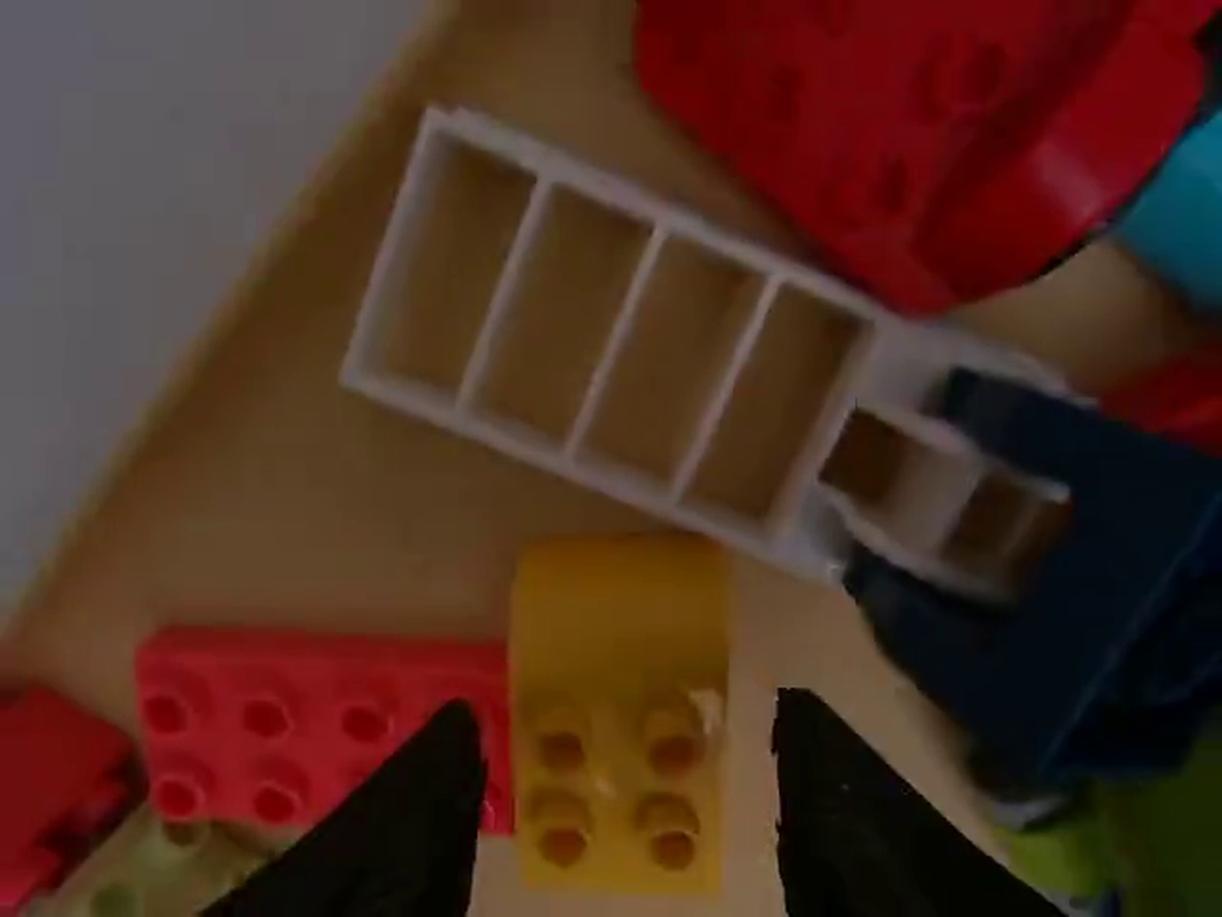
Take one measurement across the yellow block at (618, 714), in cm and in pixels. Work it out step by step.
True span ≈ 3.0 cm
Opposite edges: (514, 714), (722, 714)
Apparent span = 722 − 514 = 208 px
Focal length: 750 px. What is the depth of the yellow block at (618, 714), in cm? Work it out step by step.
Distance from the camera = focal length × true span ÷ apparent span = 750 × 3.0 ÷ 208 = 10.8 cm
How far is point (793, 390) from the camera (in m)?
0.11
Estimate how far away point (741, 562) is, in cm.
12.1
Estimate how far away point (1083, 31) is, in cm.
7.8
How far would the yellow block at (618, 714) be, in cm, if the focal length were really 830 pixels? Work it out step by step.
Distance from the camera = focal length × true span ÷ apparent span = 830 × 3.0 ÷ 208 = 12.0 cm
